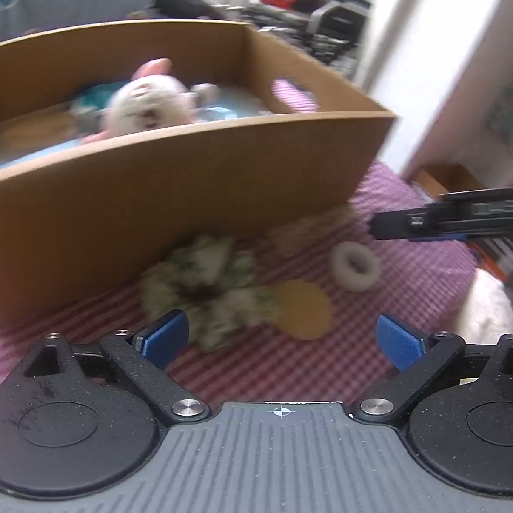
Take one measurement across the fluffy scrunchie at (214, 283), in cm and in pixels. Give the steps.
Real span ≈ 6.8 cm
Edge pixels: (178, 247), (229, 336)
Span in pixels = √((229 - 178)² + (336 - 247)²) = 103 px
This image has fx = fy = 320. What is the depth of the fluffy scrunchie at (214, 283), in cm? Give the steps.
Distance = focal length · real span / span in pixels = 320 · 6.8 / 103 = 21.1 cm
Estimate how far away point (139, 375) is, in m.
0.070
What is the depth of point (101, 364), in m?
0.081
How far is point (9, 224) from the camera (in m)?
0.111
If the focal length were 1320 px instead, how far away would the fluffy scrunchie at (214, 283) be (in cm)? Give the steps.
Distance = focal length · real span / span in pixels = 1320 · 6.8 / 103 = 87.1 cm
